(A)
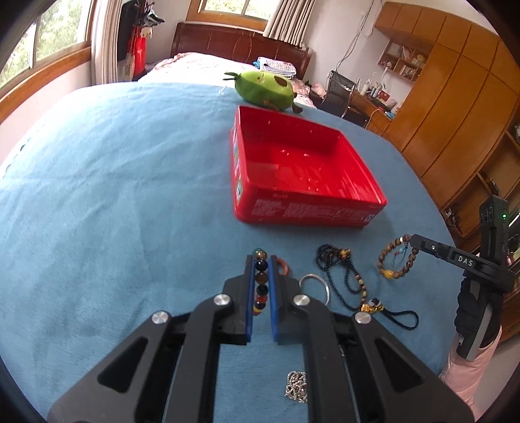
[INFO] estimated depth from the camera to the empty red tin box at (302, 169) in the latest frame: 39.1 cm
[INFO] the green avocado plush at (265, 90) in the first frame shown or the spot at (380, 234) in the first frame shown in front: the spot at (380, 234) in the first frame shown
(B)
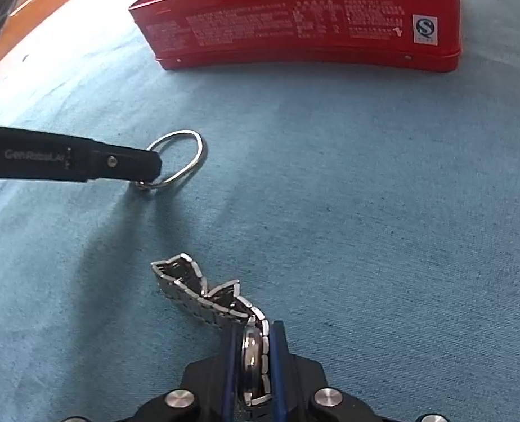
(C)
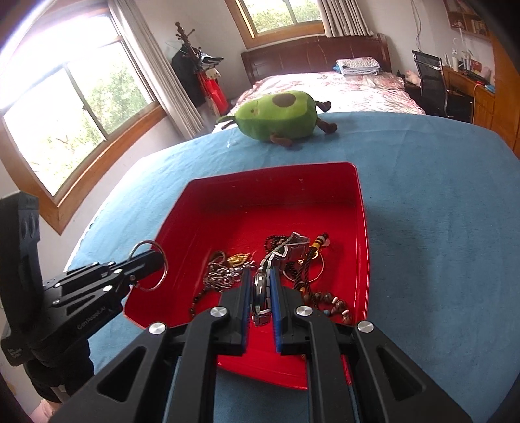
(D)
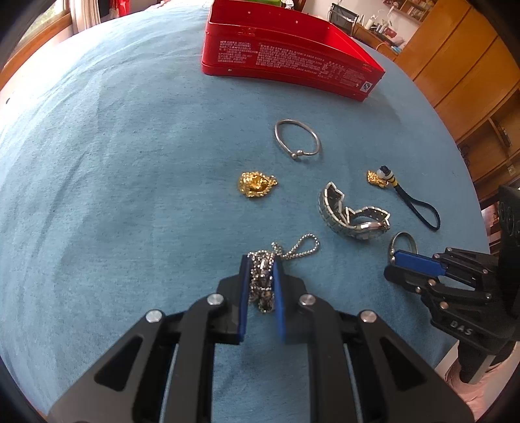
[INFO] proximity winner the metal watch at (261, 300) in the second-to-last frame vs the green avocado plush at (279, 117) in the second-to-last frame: the metal watch
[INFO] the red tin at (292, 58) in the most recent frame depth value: 18.1 cm
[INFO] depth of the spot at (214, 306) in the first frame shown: 6.8 cm
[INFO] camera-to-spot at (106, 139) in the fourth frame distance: 13.3 cm
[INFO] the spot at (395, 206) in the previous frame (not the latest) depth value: 22.9 cm
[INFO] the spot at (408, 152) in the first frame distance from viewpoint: 156.6 cm
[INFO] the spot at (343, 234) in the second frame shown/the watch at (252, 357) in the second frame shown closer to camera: the watch at (252, 357) in the second frame shown
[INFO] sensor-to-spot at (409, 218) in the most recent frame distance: 19.1 cm
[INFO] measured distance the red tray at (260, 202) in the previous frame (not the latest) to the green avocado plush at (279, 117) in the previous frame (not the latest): 19.4 cm
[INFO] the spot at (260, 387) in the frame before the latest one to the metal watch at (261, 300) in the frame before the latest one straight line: 13.6 cm
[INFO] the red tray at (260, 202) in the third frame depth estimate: 30.7 cm
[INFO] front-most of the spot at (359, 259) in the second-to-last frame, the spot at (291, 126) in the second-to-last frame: the spot at (359, 259) in the second-to-last frame
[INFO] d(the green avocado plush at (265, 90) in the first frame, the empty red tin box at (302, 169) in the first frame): 28.7 cm
